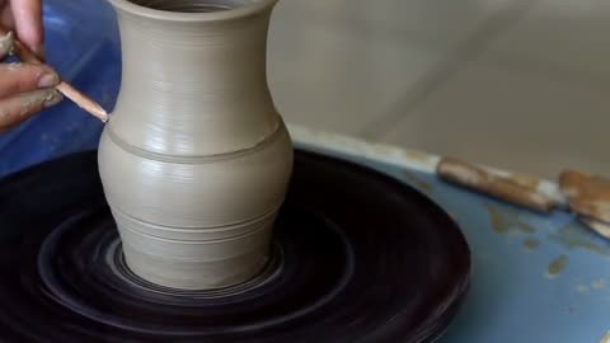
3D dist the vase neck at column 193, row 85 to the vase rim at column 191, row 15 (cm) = 5
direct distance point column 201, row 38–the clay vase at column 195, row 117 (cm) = 5
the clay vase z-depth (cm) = 90
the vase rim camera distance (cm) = 86
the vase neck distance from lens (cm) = 89
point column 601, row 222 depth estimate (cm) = 106
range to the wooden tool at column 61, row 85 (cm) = 94
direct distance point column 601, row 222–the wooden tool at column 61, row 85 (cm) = 36
